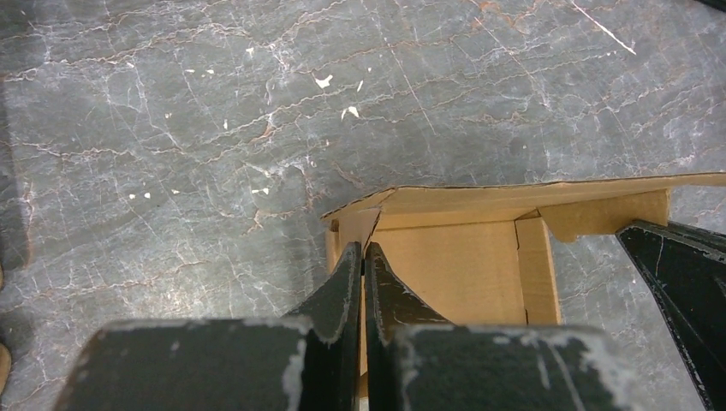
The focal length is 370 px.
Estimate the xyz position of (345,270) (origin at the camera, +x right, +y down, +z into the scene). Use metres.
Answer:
(-0.007, 0.019, 0.113)

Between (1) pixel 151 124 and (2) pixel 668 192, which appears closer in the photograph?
(2) pixel 668 192

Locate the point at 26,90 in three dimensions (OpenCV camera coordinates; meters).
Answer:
(-0.174, -0.059, 0.186)

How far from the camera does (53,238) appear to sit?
18.1 centimetres

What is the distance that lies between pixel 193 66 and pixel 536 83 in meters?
0.23

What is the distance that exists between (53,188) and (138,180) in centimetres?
3.8

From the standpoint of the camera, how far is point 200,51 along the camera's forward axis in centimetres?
20.9

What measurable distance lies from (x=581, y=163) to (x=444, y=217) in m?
0.12

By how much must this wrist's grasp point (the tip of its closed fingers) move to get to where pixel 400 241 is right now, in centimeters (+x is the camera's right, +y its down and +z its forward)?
(2.1, 0.3, 7.5)

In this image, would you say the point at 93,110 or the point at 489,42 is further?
the point at 489,42

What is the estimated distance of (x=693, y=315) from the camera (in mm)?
145

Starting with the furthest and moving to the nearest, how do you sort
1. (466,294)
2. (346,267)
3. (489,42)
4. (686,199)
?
1. (686,199)
2. (489,42)
3. (466,294)
4. (346,267)

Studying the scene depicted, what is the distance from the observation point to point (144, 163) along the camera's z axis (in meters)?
0.20

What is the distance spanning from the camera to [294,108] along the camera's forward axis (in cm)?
21.9

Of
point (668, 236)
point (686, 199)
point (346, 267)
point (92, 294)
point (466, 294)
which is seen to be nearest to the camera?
point (346, 267)

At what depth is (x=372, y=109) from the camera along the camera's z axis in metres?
0.23

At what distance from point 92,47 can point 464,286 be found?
0.825ft

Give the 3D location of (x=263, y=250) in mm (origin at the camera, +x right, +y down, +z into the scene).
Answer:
(-59, 24, 206)

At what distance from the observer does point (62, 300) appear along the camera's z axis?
179 mm

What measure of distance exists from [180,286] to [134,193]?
55 millimetres

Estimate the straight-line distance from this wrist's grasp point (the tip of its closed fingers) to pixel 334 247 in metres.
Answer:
0.06

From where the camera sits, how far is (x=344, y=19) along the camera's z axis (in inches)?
9.20

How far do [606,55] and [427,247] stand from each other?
0.704ft

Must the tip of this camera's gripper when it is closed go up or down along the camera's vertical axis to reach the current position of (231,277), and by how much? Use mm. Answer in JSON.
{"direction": "down", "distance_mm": 20}

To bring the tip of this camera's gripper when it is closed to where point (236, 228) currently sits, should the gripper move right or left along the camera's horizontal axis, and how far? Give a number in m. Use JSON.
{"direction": "left", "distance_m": 0.071}

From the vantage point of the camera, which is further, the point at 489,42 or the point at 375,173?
the point at 489,42

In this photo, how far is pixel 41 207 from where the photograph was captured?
0.596 ft
